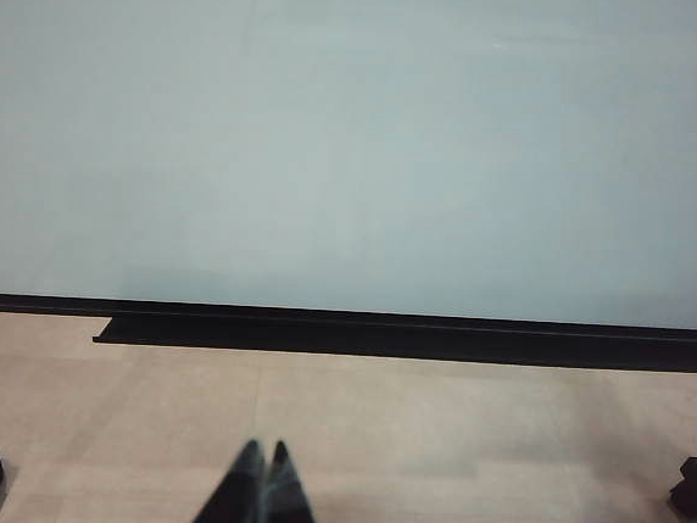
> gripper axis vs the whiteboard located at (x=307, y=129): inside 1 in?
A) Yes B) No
B
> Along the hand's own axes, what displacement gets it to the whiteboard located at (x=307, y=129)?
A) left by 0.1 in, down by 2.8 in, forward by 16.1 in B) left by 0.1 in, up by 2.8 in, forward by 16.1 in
A
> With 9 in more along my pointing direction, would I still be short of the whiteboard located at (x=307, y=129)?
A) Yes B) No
A
